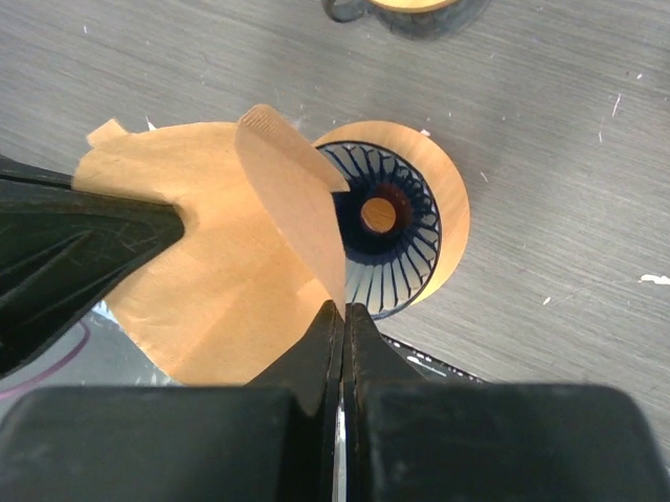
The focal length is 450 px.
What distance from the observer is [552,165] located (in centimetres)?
37.3

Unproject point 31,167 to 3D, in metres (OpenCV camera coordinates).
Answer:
(-0.100, -0.028, 0.153)

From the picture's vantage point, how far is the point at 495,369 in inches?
16.65

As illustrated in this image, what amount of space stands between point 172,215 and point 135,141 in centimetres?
3.8

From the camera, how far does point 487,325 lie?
417 millimetres

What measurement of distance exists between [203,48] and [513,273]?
0.361 m

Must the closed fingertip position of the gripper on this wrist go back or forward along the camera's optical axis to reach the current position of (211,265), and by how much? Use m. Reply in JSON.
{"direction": "forward", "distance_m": 0.039}

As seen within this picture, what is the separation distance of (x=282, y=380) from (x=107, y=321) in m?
0.538

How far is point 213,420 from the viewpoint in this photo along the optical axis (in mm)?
33

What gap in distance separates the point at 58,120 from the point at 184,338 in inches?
17.59

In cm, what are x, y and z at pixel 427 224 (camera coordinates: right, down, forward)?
(5.2, -1.5, 25.1)

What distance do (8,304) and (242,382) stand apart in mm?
80

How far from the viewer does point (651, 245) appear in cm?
36.3

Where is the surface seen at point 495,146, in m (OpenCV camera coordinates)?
(0.138, -0.089, 0.383)

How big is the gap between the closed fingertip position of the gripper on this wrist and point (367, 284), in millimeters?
127

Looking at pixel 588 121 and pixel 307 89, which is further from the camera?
pixel 307 89

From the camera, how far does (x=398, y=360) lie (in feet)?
0.307

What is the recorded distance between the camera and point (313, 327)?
0.383 feet

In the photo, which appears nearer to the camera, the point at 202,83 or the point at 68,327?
the point at 68,327

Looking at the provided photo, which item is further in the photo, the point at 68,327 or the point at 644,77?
the point at 644,77

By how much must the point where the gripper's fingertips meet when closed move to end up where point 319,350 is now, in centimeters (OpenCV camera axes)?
(-0.6, 0.2, -5.1)

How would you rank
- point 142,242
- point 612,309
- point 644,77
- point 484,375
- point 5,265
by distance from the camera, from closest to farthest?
point 5,265, point 142,242, point 644,77, point 612,309, point 484,375

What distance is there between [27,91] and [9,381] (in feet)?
1.229

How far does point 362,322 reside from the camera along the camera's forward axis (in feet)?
0.393

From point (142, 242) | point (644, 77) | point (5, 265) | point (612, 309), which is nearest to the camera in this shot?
point (5, 265)

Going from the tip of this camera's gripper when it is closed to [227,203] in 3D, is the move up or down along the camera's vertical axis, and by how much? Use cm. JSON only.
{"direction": "up", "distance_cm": 3.8}

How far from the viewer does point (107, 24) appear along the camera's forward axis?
46.7 centimetres
